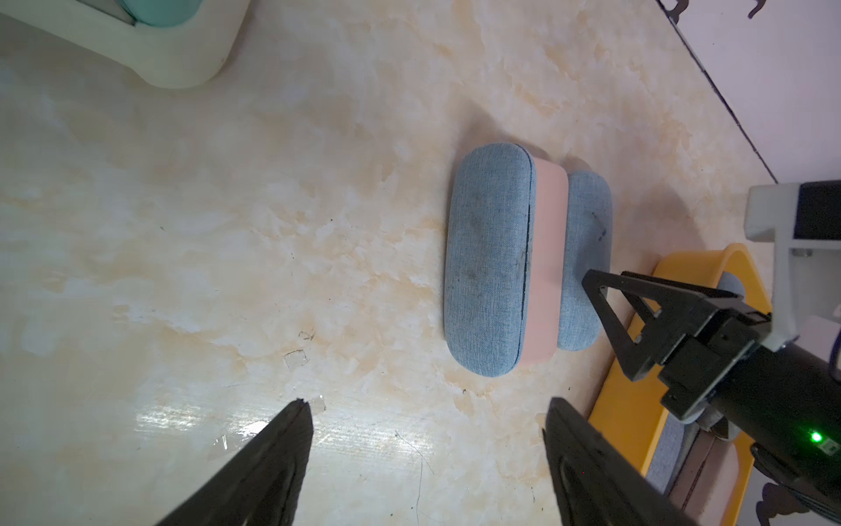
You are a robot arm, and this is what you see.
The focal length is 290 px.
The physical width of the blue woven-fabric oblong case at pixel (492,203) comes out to 0.059 m.
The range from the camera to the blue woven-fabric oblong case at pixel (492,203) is 0.192 m.
